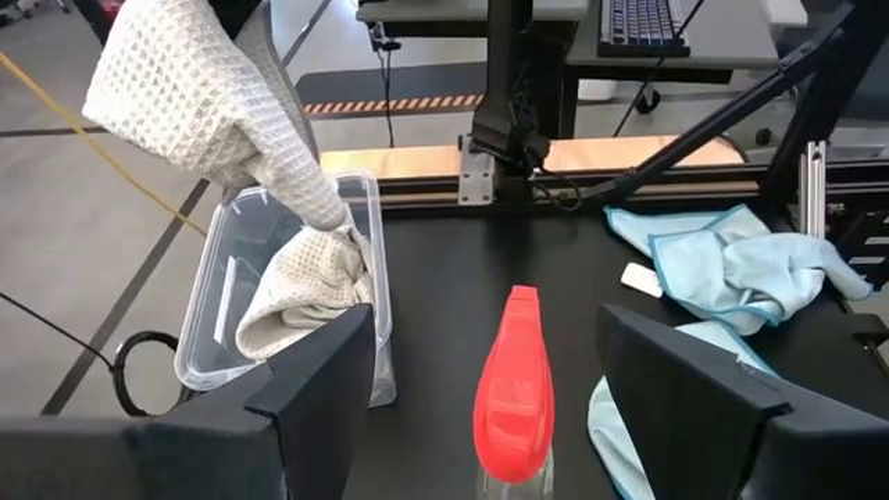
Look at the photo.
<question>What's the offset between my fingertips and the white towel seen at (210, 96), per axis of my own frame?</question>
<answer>left by 0.147 m; up by 0.054 m; forward by 0.175 m</answer>
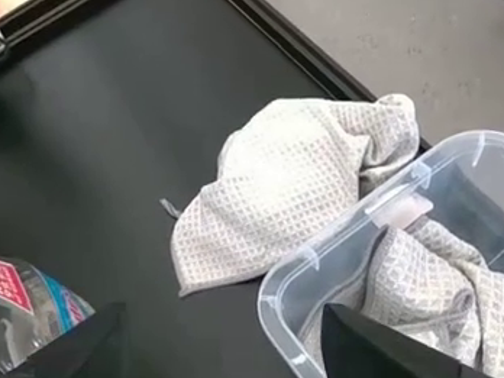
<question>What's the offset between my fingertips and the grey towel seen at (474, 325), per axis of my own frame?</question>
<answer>right by 0.158 m; down by 0.086 m; forward by 0.141 m</answer>
